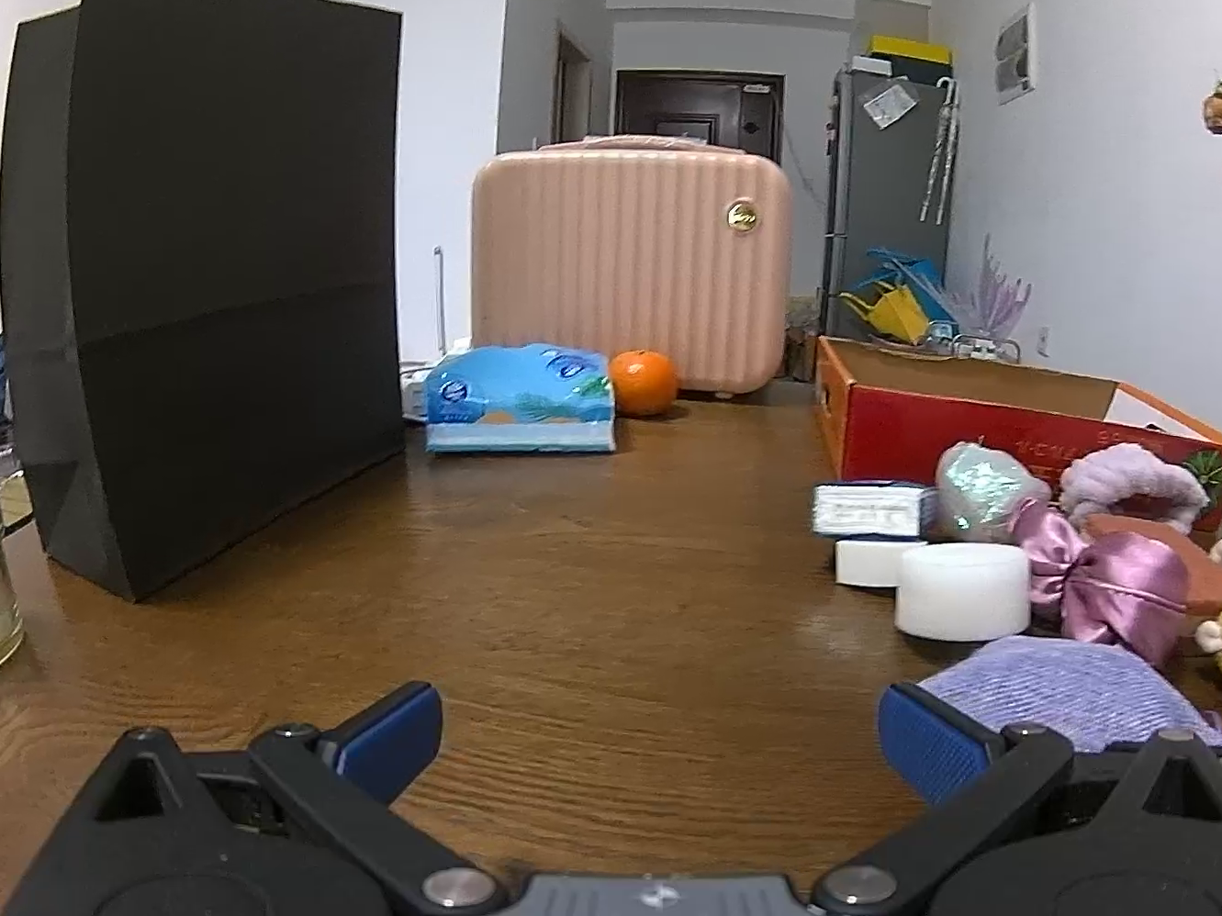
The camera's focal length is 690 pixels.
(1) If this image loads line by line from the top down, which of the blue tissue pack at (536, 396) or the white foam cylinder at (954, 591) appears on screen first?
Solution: the blue tissue pack
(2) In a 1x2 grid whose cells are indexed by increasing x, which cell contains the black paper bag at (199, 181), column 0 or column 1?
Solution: column 0
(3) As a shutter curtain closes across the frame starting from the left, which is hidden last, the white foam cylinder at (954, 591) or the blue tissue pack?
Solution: the white foam cylinder
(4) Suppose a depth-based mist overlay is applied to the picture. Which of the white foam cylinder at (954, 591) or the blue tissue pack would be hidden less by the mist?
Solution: the white foam cylinder
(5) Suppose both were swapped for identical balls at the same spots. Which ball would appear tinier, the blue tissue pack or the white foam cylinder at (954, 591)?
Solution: the blue tissue pack
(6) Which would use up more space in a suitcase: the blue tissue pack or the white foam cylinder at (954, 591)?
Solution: the blue tissue pack
